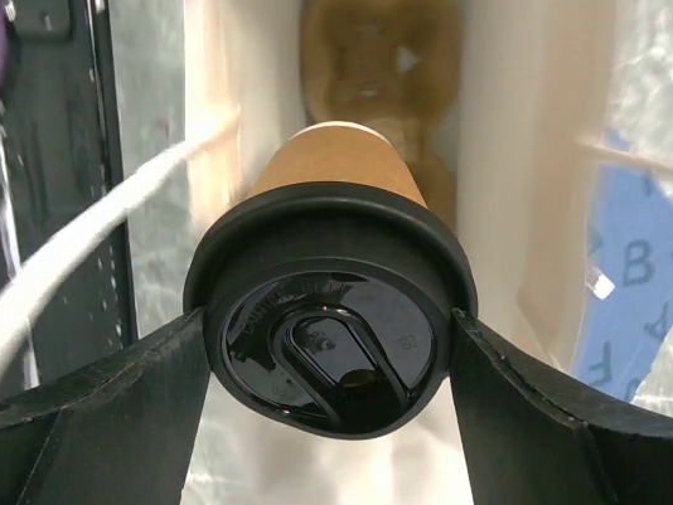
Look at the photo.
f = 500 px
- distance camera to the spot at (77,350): 37.9 cm
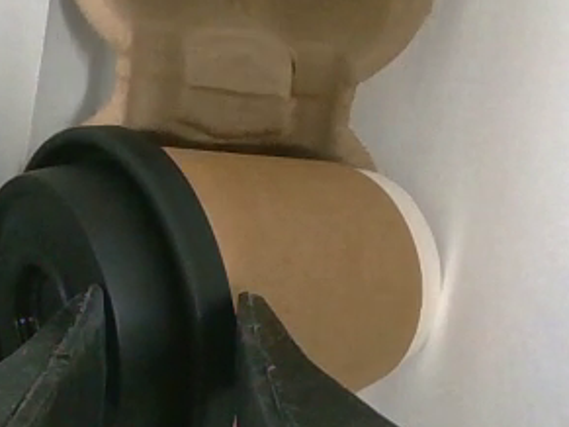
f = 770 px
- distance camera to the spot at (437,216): 21.0 cm
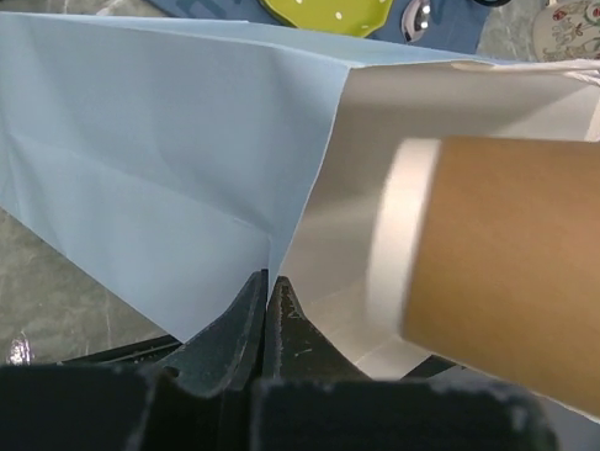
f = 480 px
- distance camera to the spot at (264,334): 9.6 cm
